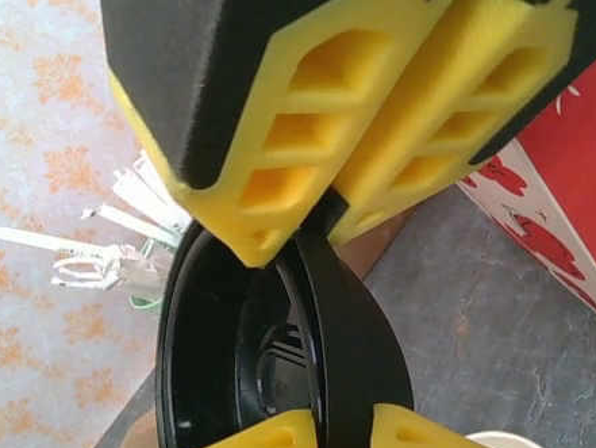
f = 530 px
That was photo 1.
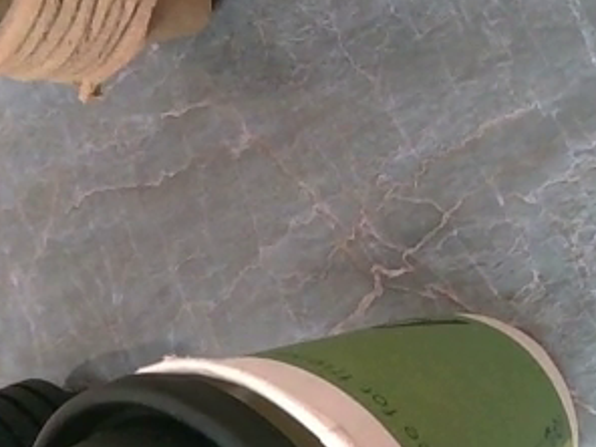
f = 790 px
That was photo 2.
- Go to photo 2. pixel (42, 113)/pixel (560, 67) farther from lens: Pixel (42, 113).
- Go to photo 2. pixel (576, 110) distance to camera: 203 mm.
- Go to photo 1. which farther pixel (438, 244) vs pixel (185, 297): Pixel (438, 244).
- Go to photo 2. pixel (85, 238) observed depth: 324 mm.
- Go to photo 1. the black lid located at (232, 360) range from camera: 156 mm.
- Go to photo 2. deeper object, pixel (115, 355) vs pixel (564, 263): Pixel (115, 355).
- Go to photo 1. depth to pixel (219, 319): 154 mm.
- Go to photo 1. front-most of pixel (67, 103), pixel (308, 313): Pixel (308, 313).
